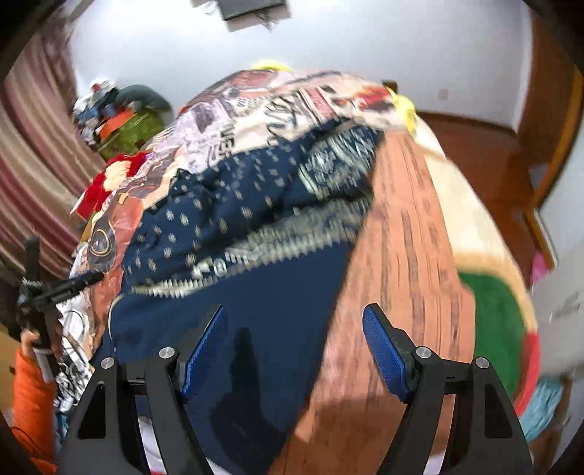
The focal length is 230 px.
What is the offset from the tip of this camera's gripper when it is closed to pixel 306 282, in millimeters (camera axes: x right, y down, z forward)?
(7, -11, 28)

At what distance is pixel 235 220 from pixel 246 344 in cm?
12.8

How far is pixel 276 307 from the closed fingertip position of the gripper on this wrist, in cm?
2.3

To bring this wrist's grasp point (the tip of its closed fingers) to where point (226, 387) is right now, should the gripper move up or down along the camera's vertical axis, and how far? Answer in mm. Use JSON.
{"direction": "down", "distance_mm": 51}

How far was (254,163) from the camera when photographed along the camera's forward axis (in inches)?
12.26

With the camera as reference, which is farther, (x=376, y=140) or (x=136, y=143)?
(x=136, y=143)

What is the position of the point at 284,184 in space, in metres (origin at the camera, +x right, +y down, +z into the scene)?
(-0.013, -0.081, 0.285)

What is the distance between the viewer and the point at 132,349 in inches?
5.79

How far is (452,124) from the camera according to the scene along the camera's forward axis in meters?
1.265

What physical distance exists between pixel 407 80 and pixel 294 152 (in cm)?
154.9

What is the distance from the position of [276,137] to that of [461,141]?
1521mm

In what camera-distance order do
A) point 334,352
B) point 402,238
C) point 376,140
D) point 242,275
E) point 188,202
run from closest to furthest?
point 334,352 < point 242,275 < point 402,238 < point 188,202 < point 376,140

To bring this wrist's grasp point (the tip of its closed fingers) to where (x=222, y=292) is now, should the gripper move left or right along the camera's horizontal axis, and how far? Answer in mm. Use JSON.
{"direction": "left", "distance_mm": 57}

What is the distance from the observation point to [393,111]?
1.333 feet

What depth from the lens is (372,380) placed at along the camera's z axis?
0.359ft

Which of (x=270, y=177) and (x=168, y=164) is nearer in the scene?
(x=270, y=177)

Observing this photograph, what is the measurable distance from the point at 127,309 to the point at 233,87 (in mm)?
812

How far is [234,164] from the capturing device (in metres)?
0.369

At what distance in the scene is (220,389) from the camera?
11.4 cm

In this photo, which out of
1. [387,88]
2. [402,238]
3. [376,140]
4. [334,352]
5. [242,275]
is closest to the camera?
[334,352]

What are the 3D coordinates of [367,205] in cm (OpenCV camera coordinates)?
(8.5, -4.7, 24.9)

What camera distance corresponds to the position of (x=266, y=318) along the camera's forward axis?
0.468ft

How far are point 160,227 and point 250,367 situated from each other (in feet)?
0.616

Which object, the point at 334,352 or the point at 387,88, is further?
the point at 387,88

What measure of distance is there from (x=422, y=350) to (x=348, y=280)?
101mm

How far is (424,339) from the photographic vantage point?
12.0cm

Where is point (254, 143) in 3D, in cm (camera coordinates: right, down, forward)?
(-8.5, -22.1, 44.1)
